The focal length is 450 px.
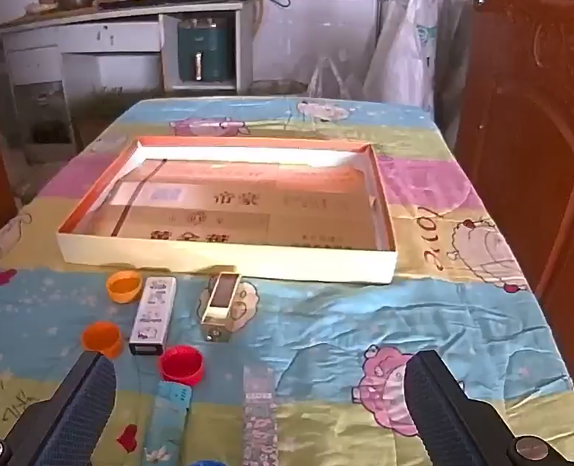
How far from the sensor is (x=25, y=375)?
10.79 inches

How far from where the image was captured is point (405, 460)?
0.238m

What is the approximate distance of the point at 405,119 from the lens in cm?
73.8

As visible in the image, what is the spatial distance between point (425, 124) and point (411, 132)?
57 millimetres

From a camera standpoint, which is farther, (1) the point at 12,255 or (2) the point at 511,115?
(2) the point at 511,115

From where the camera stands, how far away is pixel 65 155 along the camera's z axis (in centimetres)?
205.5

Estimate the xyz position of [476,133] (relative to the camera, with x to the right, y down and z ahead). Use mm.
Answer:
(498, -260, 1095)

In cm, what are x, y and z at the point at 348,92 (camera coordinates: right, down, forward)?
(22.5, -50.4, 156.3)

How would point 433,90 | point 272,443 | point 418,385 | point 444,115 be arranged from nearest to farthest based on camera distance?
1. point 418,385
2. point 272,443
3. point 433,90
4. point 444,115

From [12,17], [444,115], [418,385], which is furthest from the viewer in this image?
[12,17]

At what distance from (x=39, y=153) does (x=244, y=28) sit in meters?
1.218

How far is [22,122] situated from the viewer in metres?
1.986

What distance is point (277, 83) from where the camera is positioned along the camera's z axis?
2180 mm

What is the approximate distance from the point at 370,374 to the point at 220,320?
0.363 ft

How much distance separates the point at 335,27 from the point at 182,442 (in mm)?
2207

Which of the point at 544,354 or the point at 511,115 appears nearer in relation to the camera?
the point at 544,354

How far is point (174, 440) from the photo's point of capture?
0.238 metres

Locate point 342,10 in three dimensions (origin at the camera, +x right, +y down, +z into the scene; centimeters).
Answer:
(28.6, -110.7, 205.4)

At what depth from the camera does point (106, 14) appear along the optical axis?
1.611m

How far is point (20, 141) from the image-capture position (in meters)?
2.075

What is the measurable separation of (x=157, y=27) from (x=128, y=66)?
44.8 centimetres

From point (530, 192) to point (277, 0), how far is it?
5.600ft

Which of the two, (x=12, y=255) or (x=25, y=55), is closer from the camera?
(x=12, y=255)
